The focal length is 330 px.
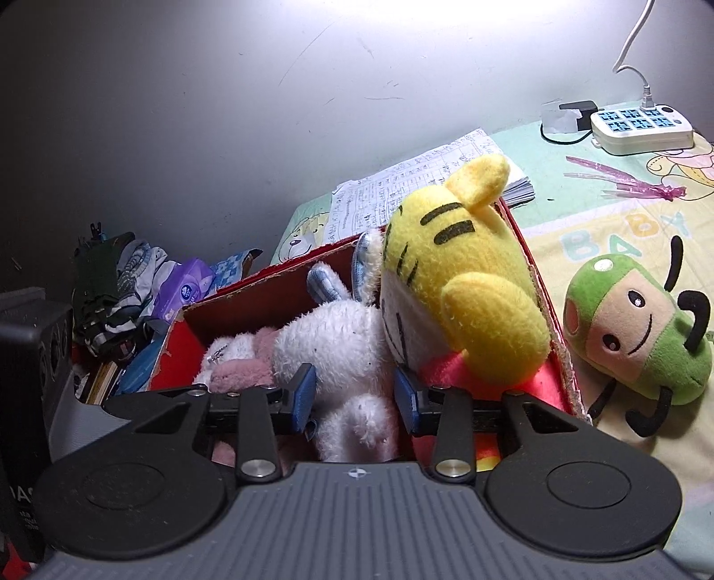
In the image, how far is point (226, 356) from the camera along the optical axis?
0.25 m

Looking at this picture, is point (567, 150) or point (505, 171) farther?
point (567, 150)

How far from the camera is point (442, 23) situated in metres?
0.38

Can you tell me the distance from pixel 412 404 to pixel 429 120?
529 mm

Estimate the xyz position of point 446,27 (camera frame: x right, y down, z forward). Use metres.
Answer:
(0.136, -0.406, 0.384)

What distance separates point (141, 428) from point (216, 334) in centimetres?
24.9

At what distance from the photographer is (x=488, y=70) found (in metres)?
0.42

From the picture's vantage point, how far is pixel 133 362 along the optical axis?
1.751 ft

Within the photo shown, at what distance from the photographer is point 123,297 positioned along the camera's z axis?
0.57 m

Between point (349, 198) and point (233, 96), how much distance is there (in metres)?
0.29

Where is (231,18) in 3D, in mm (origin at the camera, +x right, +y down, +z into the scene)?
(-212, -452, 387)

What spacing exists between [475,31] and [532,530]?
58.0 cm

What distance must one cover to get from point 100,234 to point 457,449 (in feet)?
3.34

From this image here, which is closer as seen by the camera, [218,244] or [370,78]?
[370,78]

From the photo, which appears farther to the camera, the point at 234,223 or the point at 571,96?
the point at 234,223

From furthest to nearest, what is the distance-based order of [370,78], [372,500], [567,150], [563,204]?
1. [370,78]
2. [567,150]
3. [563,204]
4. [372,500]

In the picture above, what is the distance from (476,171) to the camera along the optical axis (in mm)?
129

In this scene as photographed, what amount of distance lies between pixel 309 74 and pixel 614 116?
0.49 m

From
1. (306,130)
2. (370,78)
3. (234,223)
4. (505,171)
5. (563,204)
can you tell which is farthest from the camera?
(234,223)

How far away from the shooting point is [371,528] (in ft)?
0.13

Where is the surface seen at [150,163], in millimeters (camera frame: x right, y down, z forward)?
(-465, -281, 599)

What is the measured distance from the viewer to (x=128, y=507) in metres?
0.04

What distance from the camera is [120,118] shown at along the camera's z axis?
515 mm
